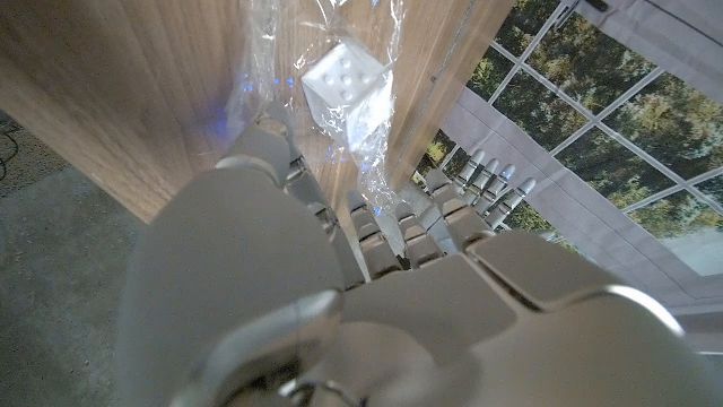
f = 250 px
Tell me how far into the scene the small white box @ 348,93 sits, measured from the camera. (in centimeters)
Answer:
19.6
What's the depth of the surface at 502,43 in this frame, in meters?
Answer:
0.589
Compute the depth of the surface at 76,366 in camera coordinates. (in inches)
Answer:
27.2
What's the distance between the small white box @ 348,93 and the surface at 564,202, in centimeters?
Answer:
75.3
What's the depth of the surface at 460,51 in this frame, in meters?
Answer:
0.467
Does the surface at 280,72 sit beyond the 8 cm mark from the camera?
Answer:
Yes
